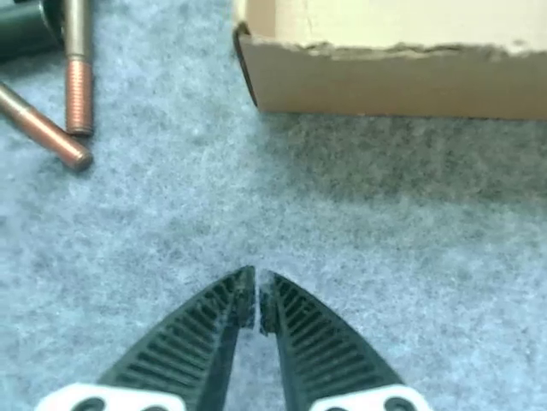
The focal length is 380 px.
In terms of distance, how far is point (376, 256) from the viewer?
0.451ft

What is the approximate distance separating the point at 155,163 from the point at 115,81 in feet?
0.121

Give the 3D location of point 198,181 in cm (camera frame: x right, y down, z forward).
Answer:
(-3.2, -0.9, 14.4)

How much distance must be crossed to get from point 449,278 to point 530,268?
0.091 ft

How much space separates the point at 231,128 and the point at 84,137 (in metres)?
0.057

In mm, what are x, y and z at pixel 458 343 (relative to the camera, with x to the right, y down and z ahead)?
(60, 47, 132)

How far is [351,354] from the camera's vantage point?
0.091m

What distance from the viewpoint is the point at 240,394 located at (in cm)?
13.3

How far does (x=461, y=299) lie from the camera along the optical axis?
0.134 meters

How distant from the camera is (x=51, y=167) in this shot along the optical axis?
147mm

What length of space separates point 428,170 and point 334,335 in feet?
0.244

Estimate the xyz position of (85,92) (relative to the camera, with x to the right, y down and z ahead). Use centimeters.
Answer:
(-7.5, -4.3, 14.6)

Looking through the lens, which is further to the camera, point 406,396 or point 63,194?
point 63,194

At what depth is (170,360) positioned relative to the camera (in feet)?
0.284

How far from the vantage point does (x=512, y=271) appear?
0.441 feet

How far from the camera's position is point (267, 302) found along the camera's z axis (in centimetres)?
11.4

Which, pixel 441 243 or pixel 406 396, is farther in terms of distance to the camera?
pixel 441 243

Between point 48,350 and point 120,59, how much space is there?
112 millimetres

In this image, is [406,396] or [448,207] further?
[448,207]

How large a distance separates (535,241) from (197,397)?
0.404 feet

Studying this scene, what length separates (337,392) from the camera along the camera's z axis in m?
0.080
